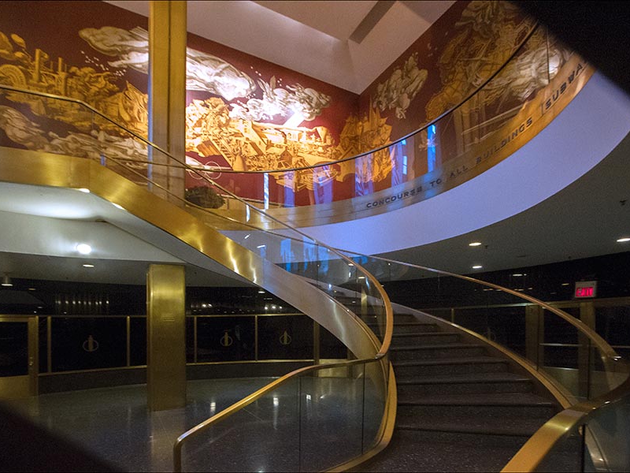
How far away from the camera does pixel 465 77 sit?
1133cm

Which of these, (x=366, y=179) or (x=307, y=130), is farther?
(x=307, y=130)

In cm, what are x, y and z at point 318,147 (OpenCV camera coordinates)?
(11, -298, 1400)

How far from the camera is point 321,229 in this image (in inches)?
372

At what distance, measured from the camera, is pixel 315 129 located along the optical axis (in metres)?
14.0

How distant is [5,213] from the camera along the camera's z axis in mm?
5204

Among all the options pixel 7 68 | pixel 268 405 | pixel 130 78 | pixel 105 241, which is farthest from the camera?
pixel 130 78

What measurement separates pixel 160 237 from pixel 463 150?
5285mm

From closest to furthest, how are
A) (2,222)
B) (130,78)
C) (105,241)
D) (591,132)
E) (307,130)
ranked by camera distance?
(591,132), (2,222), (105,241), (130,78), (307,130)

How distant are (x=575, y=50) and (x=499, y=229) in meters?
4.66

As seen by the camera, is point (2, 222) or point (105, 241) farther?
point (105, 241)

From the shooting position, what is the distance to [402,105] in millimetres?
13242

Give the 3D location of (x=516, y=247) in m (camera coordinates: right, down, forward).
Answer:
(3.74, 0.20, 7.90)

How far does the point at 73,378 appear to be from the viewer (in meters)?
8.92

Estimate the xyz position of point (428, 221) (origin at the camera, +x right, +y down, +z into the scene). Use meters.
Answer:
(1.98, -0.27, 7.40)

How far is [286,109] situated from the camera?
13.4m

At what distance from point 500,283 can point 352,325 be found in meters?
6.10

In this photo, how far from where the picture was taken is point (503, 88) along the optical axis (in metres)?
6.68

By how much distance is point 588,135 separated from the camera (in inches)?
170

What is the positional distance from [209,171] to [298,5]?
4468mm

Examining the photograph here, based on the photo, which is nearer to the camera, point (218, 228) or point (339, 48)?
point (218, 228)

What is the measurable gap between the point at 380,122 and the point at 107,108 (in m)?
8.23

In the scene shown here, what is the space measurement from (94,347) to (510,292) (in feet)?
28.7
